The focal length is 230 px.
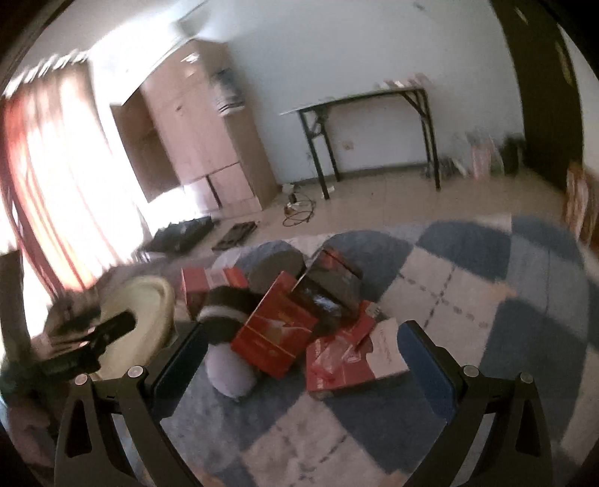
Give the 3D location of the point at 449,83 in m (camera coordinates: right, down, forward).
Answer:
(0.998, -1.128, 1.009)

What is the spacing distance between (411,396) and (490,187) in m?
1.479

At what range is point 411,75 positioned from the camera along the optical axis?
1.083 metres

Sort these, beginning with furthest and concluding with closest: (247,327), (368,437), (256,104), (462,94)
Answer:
(256,104)
(462,94)
(247,327)
(368,437)

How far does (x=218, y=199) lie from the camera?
1.740 meters

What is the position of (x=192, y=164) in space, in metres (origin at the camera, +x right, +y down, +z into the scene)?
(-0.854, -0.675, 1.586)

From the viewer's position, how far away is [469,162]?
1.151 m

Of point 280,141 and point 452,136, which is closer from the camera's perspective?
point 452,136

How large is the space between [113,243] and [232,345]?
77.60 inches

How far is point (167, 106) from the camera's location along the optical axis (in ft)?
4.262

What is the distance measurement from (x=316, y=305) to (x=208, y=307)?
10.5 centimetres

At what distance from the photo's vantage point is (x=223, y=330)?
19.4 cm

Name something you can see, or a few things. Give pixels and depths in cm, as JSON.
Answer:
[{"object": "wooden wardrobe", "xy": [195, 132], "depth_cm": 141.1}, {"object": "red box", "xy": [276, 333], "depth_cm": 18.6}, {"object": "dark box", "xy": [329, 281], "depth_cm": 18.7}, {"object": "pale round cushion", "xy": [231, 370], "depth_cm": 18.4}, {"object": "black-legged table", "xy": [370, 94], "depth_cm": 99.9}]

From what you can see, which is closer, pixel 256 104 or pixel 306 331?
pixel 306 331

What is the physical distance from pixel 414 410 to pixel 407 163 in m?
1.725

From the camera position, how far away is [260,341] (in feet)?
0.595

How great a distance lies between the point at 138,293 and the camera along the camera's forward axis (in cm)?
36.2

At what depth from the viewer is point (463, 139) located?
3.643 ft
